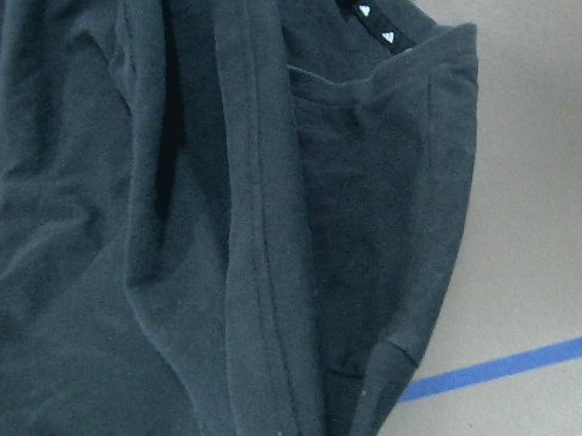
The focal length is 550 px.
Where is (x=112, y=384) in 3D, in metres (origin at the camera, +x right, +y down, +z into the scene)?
(-0.091, 0.085, 0.281)

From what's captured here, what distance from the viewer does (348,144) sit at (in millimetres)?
263

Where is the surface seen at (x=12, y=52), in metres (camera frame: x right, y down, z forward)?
(-0.160, -0.096, 0.313)

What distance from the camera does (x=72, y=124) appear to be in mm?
316

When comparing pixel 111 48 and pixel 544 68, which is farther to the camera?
pixel 111 48

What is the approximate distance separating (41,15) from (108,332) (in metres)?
0.184

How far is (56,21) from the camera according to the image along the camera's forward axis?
311mm

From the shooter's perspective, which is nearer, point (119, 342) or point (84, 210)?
point (119, 342)

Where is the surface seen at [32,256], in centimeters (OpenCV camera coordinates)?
(-14.4, 2.1, 30.6)

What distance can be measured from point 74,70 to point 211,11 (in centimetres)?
9.8

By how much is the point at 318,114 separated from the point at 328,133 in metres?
0.011

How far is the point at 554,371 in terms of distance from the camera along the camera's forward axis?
261 mm

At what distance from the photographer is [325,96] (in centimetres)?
26.2

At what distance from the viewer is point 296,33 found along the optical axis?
0.267m

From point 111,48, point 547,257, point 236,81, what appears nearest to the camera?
point 236,81

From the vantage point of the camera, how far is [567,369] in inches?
10.24

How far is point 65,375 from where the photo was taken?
29.3cm

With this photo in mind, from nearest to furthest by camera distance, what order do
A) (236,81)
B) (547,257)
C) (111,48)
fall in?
(236,81) < (547,257) < (111,48)

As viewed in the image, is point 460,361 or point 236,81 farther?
point 460,361

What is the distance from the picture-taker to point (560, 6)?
27.4 centimetres

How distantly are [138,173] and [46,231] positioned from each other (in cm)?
7.9

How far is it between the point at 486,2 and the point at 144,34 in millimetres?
177
